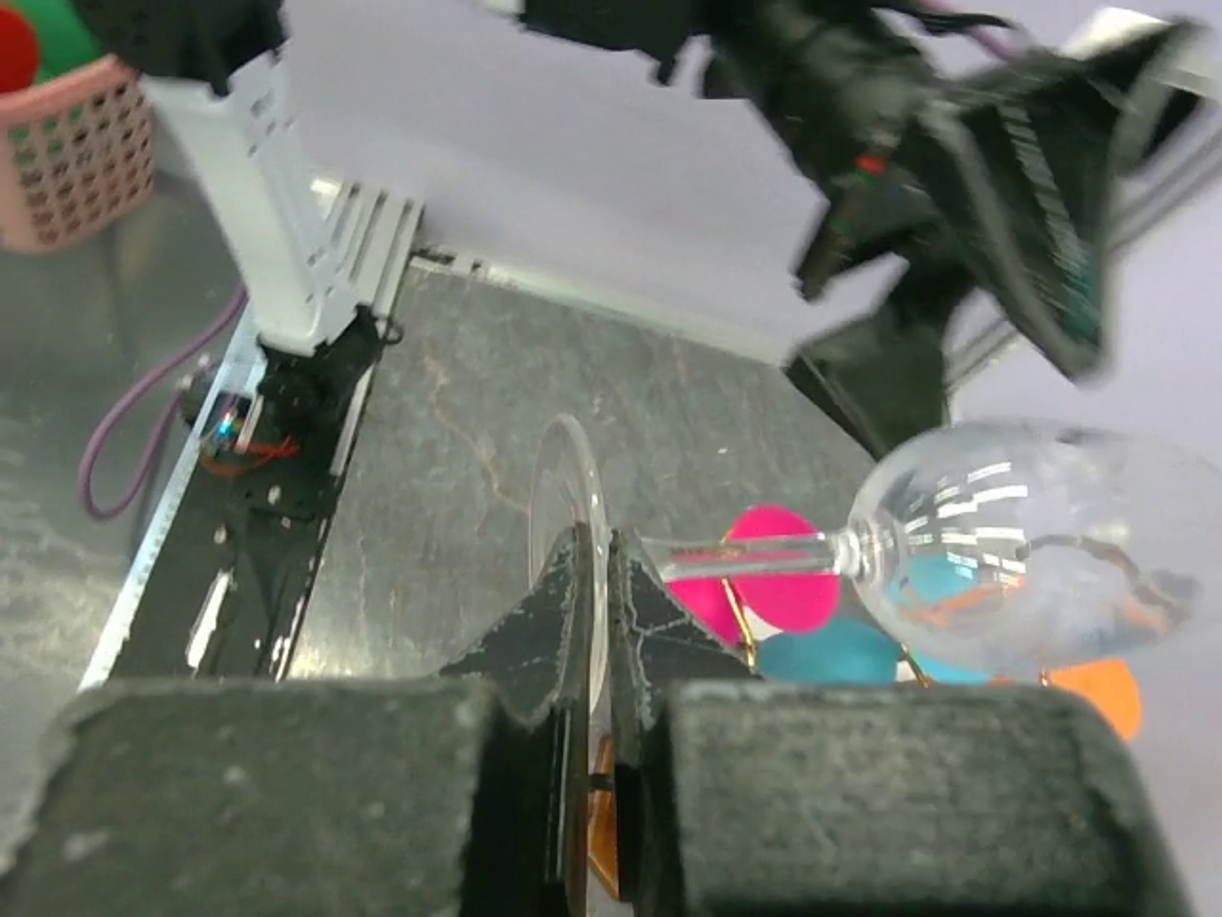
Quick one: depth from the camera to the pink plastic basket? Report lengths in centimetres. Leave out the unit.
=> 61
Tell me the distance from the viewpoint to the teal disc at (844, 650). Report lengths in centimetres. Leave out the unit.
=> 51
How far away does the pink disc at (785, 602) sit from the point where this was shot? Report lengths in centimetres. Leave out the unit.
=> 41
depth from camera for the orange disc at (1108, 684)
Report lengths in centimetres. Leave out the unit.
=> 49
